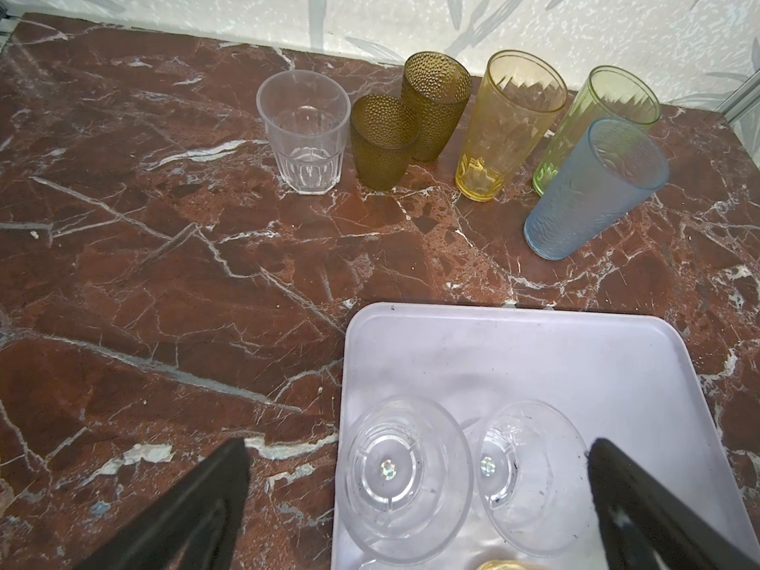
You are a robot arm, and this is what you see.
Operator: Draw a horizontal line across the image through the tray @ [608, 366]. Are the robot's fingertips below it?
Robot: Yes.
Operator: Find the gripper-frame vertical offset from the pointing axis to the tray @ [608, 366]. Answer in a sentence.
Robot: The up/down move of the end effector in its own frame that lines it up with the tray @ [608, 366] is 16.6 centimeters down.
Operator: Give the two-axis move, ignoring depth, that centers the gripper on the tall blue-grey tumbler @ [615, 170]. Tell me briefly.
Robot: Roughly 18.2 centimeters to the right and 2.3 centimeters up.
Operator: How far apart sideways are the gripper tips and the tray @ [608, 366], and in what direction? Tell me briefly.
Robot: Should be 20.6 centimeters to the right.
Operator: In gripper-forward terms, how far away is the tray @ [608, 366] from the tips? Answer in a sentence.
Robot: The tray @ [608, 366] is 21.9 centimeters ahead.
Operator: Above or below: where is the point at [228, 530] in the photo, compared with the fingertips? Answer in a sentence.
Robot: In the photo, the point at [228, 530] is below the fingertips.
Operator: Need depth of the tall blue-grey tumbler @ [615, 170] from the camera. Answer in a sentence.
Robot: I'd say 31.1 centimeters.
